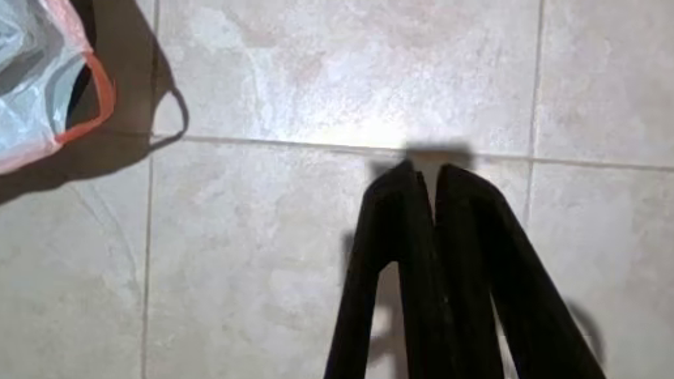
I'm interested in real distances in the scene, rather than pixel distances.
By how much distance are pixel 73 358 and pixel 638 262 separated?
472mm

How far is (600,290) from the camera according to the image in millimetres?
671

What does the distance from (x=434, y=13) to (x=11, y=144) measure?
1.127 ft

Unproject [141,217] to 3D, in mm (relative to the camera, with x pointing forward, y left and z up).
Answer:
(695, 160, -24)

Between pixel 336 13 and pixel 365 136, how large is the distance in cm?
9.9

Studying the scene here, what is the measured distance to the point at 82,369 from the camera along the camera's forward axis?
705mm

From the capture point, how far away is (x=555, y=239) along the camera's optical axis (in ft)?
2.198

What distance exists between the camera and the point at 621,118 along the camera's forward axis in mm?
659

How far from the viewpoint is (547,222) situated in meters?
0.669

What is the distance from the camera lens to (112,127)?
27.20 inches

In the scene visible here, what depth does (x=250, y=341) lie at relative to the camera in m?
0.696

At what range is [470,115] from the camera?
2.197 ft

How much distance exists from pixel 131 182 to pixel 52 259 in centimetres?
9.3

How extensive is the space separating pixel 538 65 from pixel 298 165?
20.7cm

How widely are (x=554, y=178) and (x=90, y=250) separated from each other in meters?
0.382

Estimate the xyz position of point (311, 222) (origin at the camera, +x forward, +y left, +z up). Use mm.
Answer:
(686, 21, -28)

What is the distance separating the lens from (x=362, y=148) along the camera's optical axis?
2.228 ft

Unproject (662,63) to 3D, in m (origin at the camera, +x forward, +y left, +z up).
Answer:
(0.652, -0.255, 0.098)
